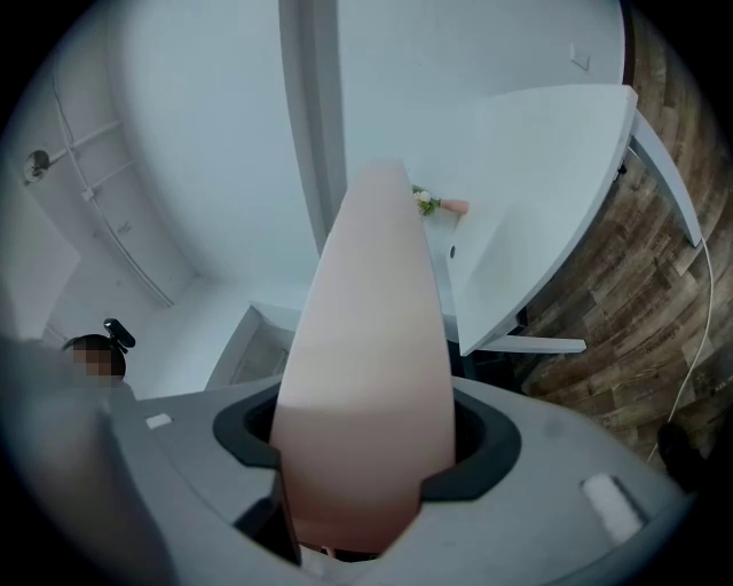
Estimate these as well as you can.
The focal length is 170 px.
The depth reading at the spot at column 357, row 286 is 3.9 inches.
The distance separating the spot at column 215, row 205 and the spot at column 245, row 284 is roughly 30.4 inches.
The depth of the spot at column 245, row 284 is 54.6 inches.
